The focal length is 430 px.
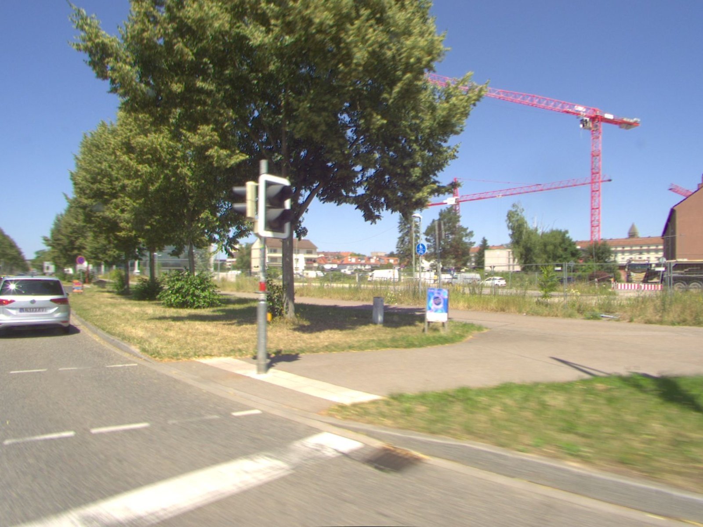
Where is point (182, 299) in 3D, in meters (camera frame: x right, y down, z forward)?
(-8.24, 1.71, 21.34)

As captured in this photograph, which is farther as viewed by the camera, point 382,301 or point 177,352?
point 382,301

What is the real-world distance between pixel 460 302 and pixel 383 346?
10468 millimetres

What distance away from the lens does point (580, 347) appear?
9.52m

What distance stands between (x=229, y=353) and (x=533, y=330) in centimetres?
844

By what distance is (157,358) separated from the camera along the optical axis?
8.82 meters

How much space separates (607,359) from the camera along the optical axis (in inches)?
325

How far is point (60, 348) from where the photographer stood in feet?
33.4

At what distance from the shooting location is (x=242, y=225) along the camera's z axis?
7.36 meters

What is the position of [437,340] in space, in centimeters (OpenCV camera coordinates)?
(216, 185, 1067)

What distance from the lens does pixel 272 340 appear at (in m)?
10.9

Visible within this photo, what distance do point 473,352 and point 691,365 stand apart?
3.87 metres

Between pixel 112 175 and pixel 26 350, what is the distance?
64.6 feet

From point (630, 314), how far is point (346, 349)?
34.3 ft

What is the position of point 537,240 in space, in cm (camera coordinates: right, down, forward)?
(3010, -352, 6872)

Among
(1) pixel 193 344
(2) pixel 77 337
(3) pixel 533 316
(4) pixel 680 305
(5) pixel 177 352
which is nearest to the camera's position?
(5) pixel 177 352

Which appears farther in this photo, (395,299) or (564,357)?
(395,299)

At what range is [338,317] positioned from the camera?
623 inches

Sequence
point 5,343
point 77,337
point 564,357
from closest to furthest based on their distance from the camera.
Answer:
point 564,357, point 5,343, point 77,337

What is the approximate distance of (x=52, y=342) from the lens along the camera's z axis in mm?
11004

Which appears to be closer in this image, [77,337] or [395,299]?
[77,337]

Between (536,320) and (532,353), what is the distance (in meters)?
6.11

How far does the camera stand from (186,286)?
872 inches
